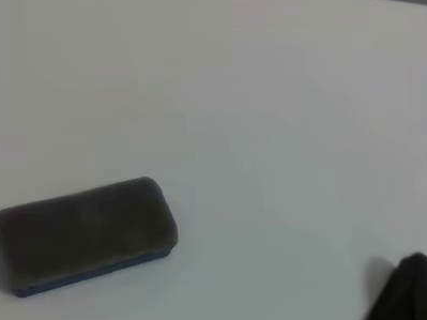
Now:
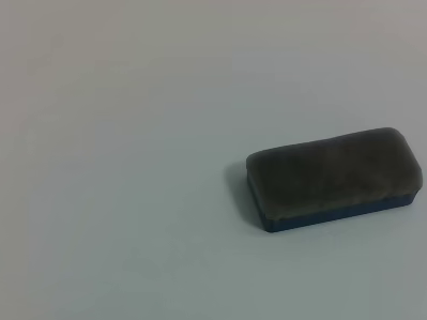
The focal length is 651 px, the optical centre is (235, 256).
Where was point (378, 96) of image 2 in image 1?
[136, 132]
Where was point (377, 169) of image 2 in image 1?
[132, 227]
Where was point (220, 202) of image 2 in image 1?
out of view
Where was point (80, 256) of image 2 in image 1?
out of view
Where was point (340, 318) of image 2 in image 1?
out of view
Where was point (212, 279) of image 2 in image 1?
out of view
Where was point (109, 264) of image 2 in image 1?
out of view
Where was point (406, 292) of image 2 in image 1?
out of view
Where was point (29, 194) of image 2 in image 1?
out of view
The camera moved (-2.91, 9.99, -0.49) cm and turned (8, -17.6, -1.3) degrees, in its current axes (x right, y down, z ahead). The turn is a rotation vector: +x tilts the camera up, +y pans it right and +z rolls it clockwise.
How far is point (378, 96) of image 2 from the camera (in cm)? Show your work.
Match in image 1: (136, 132)
Lens distortion: small
Without the rotation = (136, 132) rotated by (-8, 17.6, 1.3) degrees = (340, 225)
Shift in y = 225 − 96 = 129 px
Pixels from centre = 225 − 256 = -31 px
Depth = (focal length × move down − pixels from centre × move ahead) ÷ shift = (651 × 9.99 − (-31) × (-0.49)) ÷ 129 = (6503.49 − 15.19) ÷ 129 = 6488.3 ÷ 129 = 50.3 cm
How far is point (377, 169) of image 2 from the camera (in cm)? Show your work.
Match in image 1: (132, 227)
Lens distortion: small
Without the rotation = (132, 227) rotated by (-8, 17.6, 1.3) degrees = (334, 319)
Shift in y = 319 − 169 = 150 px
Pixels from centre = 319 − 256 = 63 px
Depth = (focal length × move down − pixels from centre × move ahead) ÷ shift = (651 × 9.99 − 63 × (-0.49)) ÷ 150 = (6503.49 − (-30.87)) ÷ 150 = 6534.36 ÷ 150 = 43.6 cm
